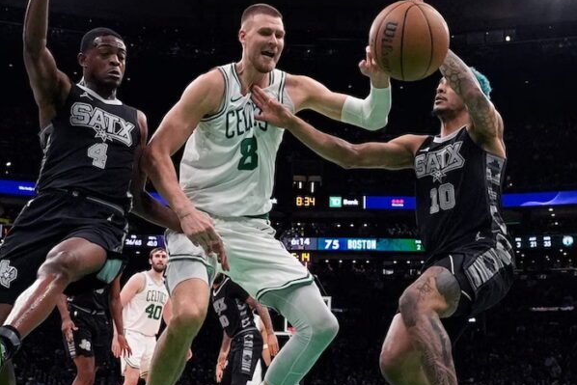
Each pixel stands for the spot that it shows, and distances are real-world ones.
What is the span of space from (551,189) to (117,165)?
3512cm

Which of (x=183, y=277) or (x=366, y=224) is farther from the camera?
(x=366, y=224)

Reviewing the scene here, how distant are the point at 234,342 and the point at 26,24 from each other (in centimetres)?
442

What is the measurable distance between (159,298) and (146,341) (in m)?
0.48

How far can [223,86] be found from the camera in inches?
186

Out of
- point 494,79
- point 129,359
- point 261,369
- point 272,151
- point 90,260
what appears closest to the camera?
point 90,260

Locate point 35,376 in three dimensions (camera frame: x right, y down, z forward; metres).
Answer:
(-8.79, 6.40, 29.88)

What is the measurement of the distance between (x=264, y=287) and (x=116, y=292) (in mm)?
2230

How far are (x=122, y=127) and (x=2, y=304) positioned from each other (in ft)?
3.77

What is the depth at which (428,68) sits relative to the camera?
189 inches

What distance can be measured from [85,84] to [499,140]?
2.33 metres

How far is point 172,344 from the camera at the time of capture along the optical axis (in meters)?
4.40

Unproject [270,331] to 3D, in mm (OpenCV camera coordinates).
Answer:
(-153, 1187, 7488)

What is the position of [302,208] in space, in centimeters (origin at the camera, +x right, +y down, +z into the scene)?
(58, 70, 3750)

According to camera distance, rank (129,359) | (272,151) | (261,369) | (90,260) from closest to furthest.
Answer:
(90,260), (272,151), (129,359), (261,369)

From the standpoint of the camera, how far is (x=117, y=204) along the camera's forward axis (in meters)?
4.52

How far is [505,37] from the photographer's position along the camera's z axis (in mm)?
33900

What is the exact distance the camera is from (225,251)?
4.26 meters

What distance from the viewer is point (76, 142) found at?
453 centimetres

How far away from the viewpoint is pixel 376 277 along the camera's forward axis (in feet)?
130

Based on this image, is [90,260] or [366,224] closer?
[90,260]

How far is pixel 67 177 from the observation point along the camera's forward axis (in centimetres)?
442
